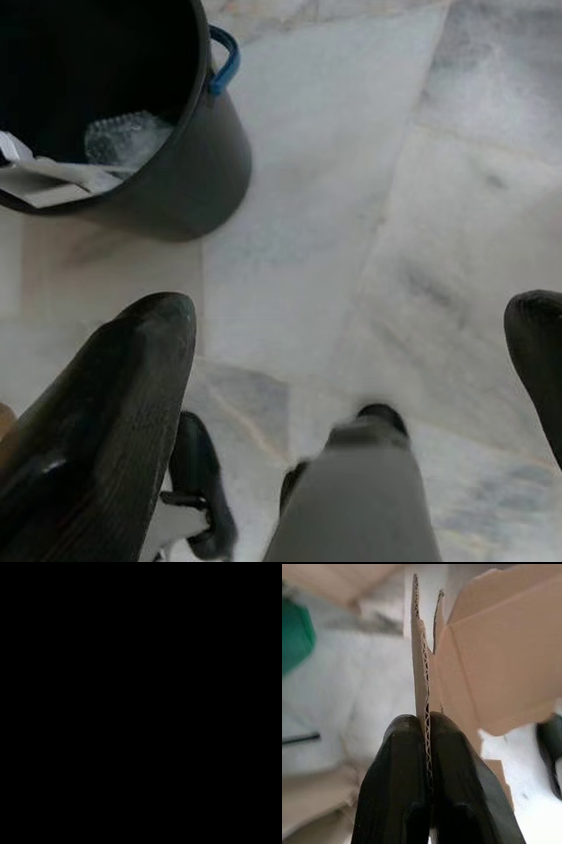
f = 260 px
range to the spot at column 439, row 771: 6.4 cm.
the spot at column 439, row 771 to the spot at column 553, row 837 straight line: 68.8 cm.
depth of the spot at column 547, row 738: 58.0 cm.
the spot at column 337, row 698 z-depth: 81.5 cm.
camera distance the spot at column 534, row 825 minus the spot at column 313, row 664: -20.7 cm.
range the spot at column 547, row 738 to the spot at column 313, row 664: 70.6 cm.
